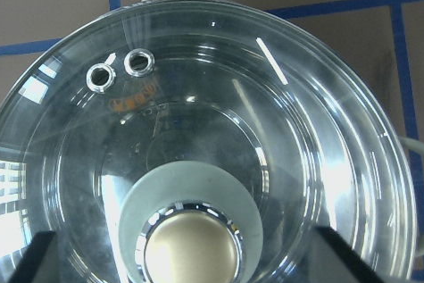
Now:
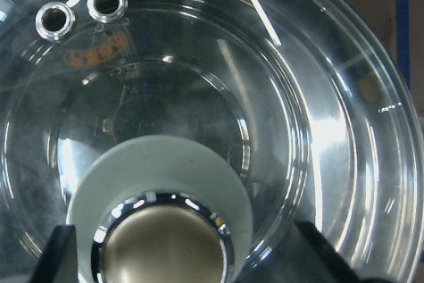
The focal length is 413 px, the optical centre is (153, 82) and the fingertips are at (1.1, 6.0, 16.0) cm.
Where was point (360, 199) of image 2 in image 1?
[362, 207]
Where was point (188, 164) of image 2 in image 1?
[208, 182]
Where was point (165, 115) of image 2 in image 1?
[191, 146]
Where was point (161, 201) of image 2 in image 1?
[188, 209]
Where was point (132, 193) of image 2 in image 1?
[164, 204]
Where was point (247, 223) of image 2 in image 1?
[258, 229]
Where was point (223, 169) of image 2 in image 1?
[237, 186]
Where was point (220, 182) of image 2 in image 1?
[234, 196]
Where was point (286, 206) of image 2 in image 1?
[305, 222]
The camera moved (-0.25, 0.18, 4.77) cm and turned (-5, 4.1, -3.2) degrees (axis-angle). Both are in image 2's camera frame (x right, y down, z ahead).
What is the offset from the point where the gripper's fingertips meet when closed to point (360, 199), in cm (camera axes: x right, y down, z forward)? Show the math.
Same point in image 1: (362, 207)
Lens distortion: small
With the camera's turn undone = (362, 207) rotated by (5, -4.1, 3.2) degrees = (316, 175)
Parallax in x = 316 - 360 = -44 px
Pixels from centre = 316 - 153 = 163 px
Depth = (focal length * move right - pixels from centre * move ahead) / parallax = (413 * (-0.25) - 163 * 4.77) / (-44) = (-103.25 - 777.51) / (-44) = -880.76 / (-44) = 20.0 cm
Right of the camera = (x - centre x) * depth / focal length = (360 - 153) * 20.0 / 413 = 10.0 cm
Down from the camera = (y - centre y) * depth / focal length = (199 - 82) * 20.0 / 413 = 5.7 cm
Offset = (right, down, depth) - fingertips = (10.0, 5.7, 20.0) - (1.1, 6.0, 16.0) = (8.9, -0.3, 4.0) cm
If I closed now, would that point be between the fingertips? no
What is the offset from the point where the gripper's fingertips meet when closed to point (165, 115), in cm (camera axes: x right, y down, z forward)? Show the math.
Same point in image 1: (191, 146)
Lens distortion: small
With the camera's turn undone = (191, 146) rotated by (5, -4.1, 3.2) degrees = (159, 110)
Parallax in x = 159 - 165 = -6 px, too small to triangulate
Depth by eye: about 26.0 cm
Right of the camera = (x - centre x) * depth / focal length = (165 - 153) * 26.0 / 413 = 0.8 cm
Down from the camera = (y - centre y) * depth / focal length = (115 - 82) * 26.0 / 413 = 2.1 cm
Offset = (right, down, depth) - fingertips = (0.8, 2.1, 26.0) - (1.1, 6.0, 16.0) = (-0.3, -3.9, 10.0) cm
If I closed now, would that point be between the fingertips? no
